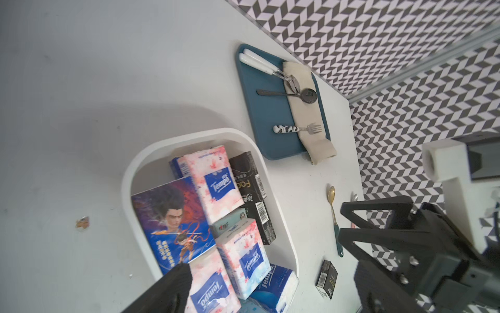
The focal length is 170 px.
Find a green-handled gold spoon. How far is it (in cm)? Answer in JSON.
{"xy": [332, 189], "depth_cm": 49.1}
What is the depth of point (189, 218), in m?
0.175
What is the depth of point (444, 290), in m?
0.142
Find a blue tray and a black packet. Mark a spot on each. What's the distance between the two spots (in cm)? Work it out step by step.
Blue tray: pixel (269, 112), depth ≈ 37.6 cm
Black packet: pixel (247, 177), depth ≈ 22.6 cm
Gap in the image plane ≈ 12.5 cm
Depth gap = 37.6 - 22.6 = 15.0 cm
Distance = sqrt(gap in the image plane^2 + depth gap^2) = sqrt(12.5^2 + 15.0^2) = 19.5 cm
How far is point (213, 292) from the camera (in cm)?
18.0
